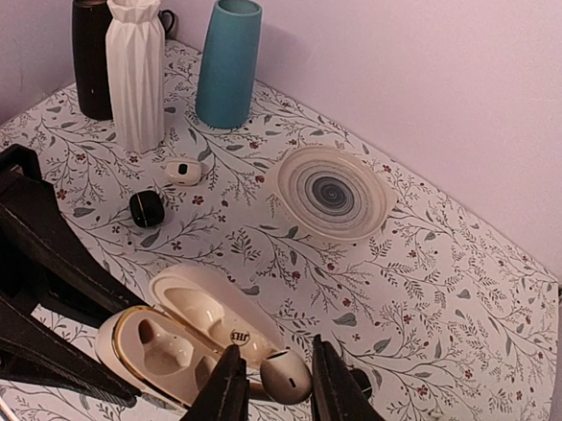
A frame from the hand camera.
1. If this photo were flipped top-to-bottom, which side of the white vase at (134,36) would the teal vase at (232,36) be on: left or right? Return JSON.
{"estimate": "right"}
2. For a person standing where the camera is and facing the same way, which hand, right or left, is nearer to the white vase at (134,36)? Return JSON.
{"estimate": "left"}
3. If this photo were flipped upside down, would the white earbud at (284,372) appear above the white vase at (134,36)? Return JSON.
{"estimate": "yes"}
